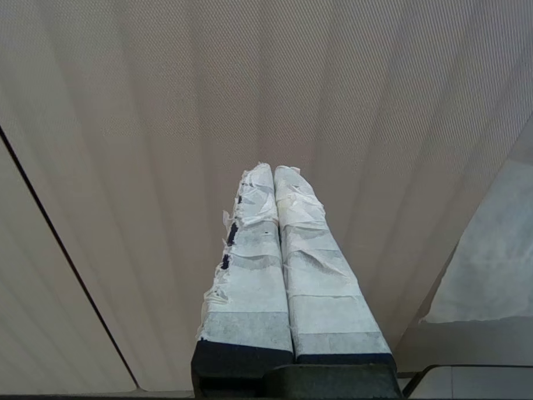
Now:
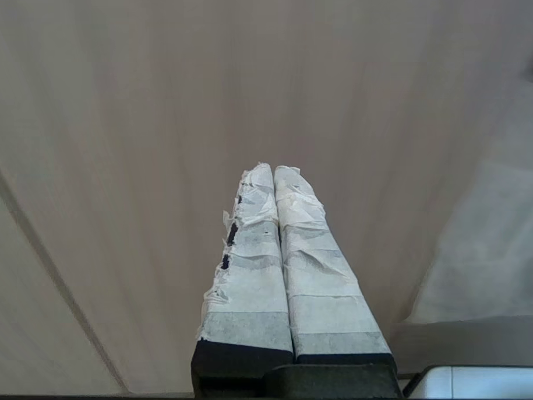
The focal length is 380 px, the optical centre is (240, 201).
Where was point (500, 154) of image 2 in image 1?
[520, 153]
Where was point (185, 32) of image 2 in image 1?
[220, 28]
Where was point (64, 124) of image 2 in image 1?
[94, 120]
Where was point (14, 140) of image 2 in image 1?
[42, 137]
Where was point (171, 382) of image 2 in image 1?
[185, 381]
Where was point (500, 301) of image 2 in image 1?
[516, 300]
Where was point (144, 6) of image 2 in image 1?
[181, 1]
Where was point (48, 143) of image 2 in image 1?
[76, 139]
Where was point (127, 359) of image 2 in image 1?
[142, 357]
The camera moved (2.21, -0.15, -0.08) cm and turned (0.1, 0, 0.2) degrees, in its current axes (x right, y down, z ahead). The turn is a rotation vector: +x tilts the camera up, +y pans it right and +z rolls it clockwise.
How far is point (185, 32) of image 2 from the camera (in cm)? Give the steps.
Match in image 1: (220, 28)
Lens distortion: small
With the camera's turn undone = (220, 28) rotated by (-0.1, 0, -0.2) degrees = (219, 29)
Shift in x = 219 − 185 = 34 px
Pixels from centre = 219 − 240 = -21 px
Depth = (focal length × move right − pixels from centre × move ahead) / shift = (380 × 2.21 − (-21) × (-0.08)) / 34 = (839.8 − 1.68) / 34 = 838.12 / 34 = 24.7 cm
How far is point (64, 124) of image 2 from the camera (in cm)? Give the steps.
Match in image 1: (94, 120)
Lens distortion: small
With the camera's turn undone = (94, 120) rotated by (-0.1, 0, -0.2) degrees = (94, 121)
Shift in x = 94 − 64 = 30 px
Pixels from centre = 94 − 240 = -146 px
Depth = (focal length × move right − pixels from centre × move ahead) / shift = (380 × 2.21 − (-146) × (-0.08)) / 30 = (839.8 − 11.68) / 30 = 828.12 / 30 = 27.6 cm
